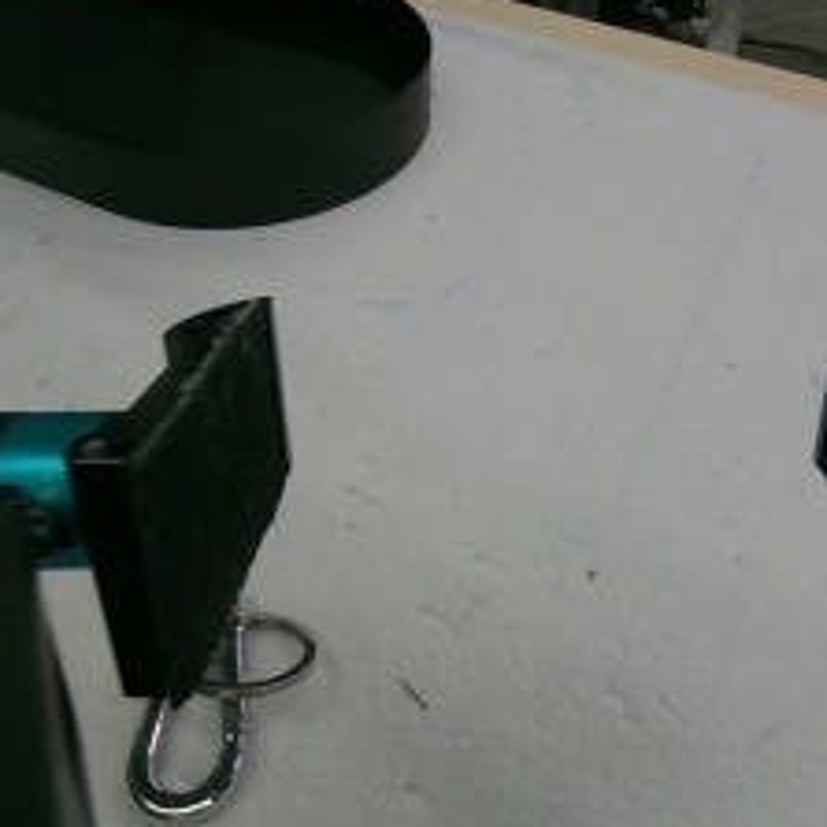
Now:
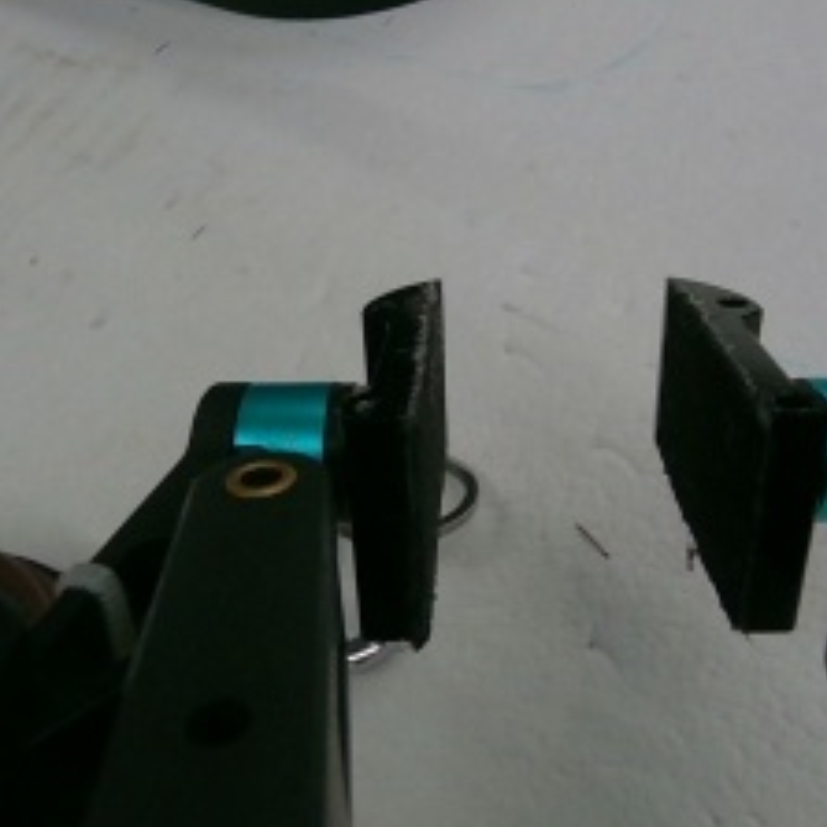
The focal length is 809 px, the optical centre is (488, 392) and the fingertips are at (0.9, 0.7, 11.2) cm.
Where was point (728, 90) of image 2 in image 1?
[539, 318]
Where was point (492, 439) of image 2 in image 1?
[330, 605]
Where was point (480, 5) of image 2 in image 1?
[341, 231]
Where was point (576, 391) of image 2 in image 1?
[405, 563]
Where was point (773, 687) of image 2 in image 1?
[562, 820]
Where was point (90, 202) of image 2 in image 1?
out of view
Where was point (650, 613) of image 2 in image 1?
[461, 758]
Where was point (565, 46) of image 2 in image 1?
[410, 271]
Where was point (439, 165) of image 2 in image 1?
[297, 363]
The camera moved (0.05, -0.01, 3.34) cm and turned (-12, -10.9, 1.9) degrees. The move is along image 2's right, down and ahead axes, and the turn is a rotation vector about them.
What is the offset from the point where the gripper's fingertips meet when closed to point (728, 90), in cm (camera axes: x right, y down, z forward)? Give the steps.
Match in image 1: (539, 318)
Lens distortion: small
With the camera's turn undone = (539, 318) rotated by (12, 10.9, -1.9) degrees = (698, 131)
Disparity in y = 131 - 90 = 41 px
Pixels from centre = 131 - 392 = -261 px
Depth = (focal length * move down - pixels from centre * move ahead) / disparity = (809 * (-0.01) - (-261) * 3.34) / 41 = (-8.09 - (-871.74)) / 41 = 863.65 / 41 = 21.1 cm
Right of the camera = (x - centre x) * depth / focal length = (728 - 488) * 21.1 / 809 = 6.3 cm
Down from the camera = (y - centre y) * depth / focal length = (90 - 392) * 21.1 / 809 = -7.9 cm
From the fingertips = (right, down, depth) - fingertips = (6.3, -7.9, 21.1) - (0.9, 0.7, 11.2) = (5.4, -8.6, 9.9) cm
Between the fingers? no
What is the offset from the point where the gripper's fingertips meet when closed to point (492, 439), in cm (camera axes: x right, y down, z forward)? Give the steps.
Match in image 1: (330, 605)
Lens distortion: small
With the camera's turn undone = (330, 605) rotated by (12, 10.9, -1.9) degrees = (493, 431)
Disparity in y = 431 - 439 = -8 px, too small to triangulate
Estimated depth: about 16.5 cm
Right of the camera = (x - centre x) * depth / focal length = (492 - 488) * 16.5 / 809 = 0.1 cm
Down from the camera = (y - centre y) * depth / focal length = (439 - 392) * 16.5 / 809 = 1.0 cm
From the fingertips = (right, down, depth) - fingertips = (0.1, 1.0, 16.5) - (0.9, 0.7, 11.2) = (-0.8, 0.3, 5.3) cm
Between the fingers? no
